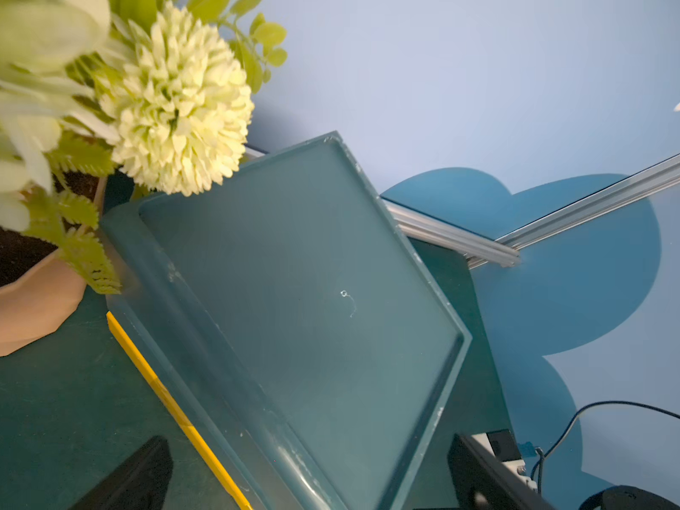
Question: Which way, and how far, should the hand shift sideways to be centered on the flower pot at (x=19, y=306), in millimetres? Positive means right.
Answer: -164

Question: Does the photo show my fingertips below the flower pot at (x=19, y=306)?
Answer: yes

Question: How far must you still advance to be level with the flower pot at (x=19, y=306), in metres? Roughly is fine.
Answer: 0.07

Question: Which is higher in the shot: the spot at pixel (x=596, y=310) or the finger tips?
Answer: the spot at pixel (x=596, y=310)

